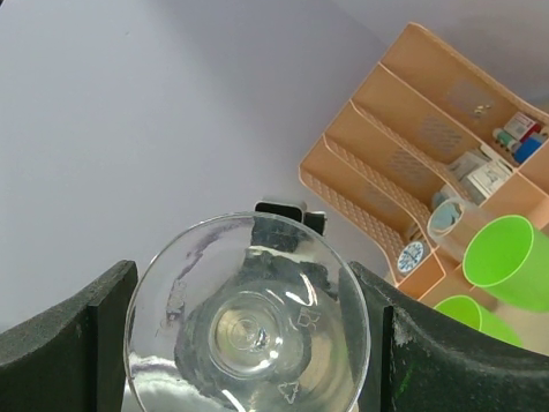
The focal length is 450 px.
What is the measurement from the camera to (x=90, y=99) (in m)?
0.835

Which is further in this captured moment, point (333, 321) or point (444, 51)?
point (444, 51)

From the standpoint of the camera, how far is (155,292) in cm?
12.9

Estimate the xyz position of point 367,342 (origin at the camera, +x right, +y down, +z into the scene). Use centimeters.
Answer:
(2.3, 3.4, 11.4)

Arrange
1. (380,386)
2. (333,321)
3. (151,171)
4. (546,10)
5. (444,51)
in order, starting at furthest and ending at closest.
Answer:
(151,171) > (444,51) > (546,10) > (333,321) > (380,386)

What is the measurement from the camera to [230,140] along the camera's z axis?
35.23 inches

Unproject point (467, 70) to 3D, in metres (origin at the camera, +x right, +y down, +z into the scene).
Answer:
(0.335, -0.235, 0.814)

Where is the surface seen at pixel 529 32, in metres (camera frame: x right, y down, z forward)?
(0.405, -0.275, 0.748)

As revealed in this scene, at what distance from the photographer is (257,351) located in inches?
5.18

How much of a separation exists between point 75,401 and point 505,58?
922 millimetres

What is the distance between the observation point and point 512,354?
0.238 feet

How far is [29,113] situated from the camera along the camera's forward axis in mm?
814

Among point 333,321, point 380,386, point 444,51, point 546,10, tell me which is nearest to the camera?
point 380,386

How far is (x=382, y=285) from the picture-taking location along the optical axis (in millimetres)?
116

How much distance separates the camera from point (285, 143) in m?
0.921

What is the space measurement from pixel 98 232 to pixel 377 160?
554mm

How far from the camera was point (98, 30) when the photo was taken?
832 mm

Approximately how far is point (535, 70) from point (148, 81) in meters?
0.696

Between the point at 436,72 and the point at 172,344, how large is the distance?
0.804 metres

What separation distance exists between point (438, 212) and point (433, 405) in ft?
1.737

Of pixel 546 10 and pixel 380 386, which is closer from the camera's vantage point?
pixel 380 386

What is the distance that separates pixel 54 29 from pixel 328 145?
0.549 metres
